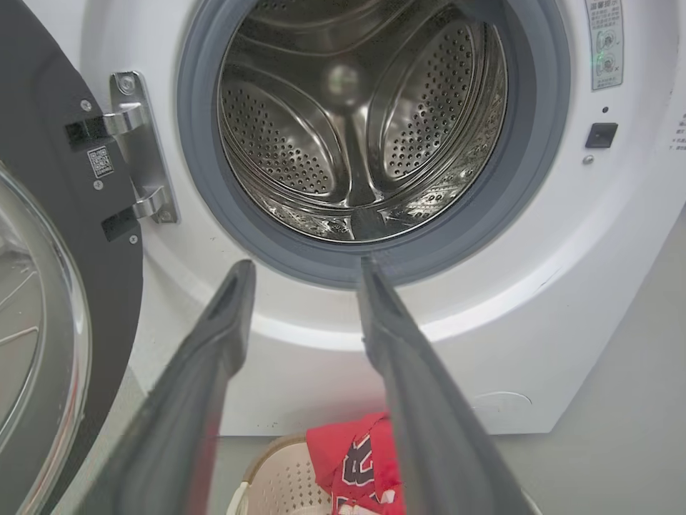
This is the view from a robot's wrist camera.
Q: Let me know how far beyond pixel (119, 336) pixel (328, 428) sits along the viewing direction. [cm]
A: It's 13.5 centimeters deeper.
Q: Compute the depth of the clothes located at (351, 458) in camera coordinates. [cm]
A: Roughly 42.4 centimeters.
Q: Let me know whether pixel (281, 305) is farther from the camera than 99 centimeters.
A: no
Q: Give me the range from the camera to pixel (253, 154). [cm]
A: 70.9 centimeters, roughly.
